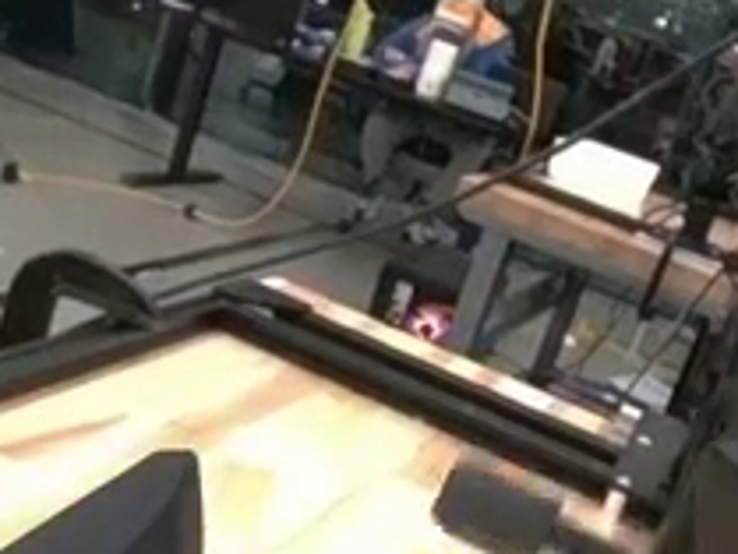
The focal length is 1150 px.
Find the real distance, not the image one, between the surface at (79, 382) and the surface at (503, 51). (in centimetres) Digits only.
305
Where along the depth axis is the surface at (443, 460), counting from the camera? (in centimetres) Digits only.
73
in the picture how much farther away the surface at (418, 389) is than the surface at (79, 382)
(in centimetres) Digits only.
14
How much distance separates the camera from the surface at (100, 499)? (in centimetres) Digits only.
9
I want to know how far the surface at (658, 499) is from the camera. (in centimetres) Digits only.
72
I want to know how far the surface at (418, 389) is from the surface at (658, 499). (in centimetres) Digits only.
18
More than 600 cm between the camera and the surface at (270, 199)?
no
